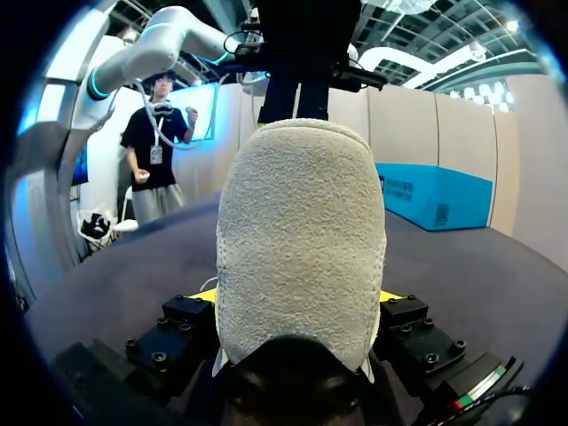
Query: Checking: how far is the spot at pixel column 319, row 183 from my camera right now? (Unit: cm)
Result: It's about 6.2 cm away.
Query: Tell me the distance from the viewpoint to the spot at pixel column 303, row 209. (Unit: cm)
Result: 6.2 cm from the camera.
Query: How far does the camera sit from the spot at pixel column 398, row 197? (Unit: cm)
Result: The depth is 44.9 cm.
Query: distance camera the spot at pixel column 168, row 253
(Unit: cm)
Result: Close to 22.3 cm.
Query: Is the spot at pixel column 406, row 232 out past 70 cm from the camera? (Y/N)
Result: N
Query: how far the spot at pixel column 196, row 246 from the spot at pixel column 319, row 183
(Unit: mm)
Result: It comes to 255 mm.
